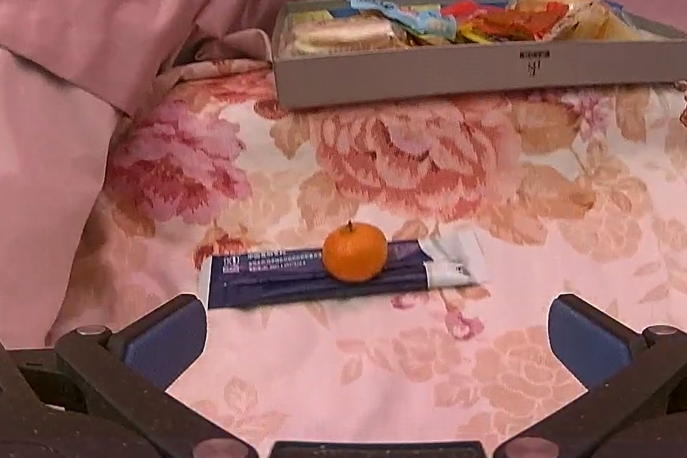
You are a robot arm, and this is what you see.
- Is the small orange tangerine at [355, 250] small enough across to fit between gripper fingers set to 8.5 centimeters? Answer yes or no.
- Yes
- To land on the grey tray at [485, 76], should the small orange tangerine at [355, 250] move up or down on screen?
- Up
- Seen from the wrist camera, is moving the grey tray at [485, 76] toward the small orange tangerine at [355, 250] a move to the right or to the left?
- Left
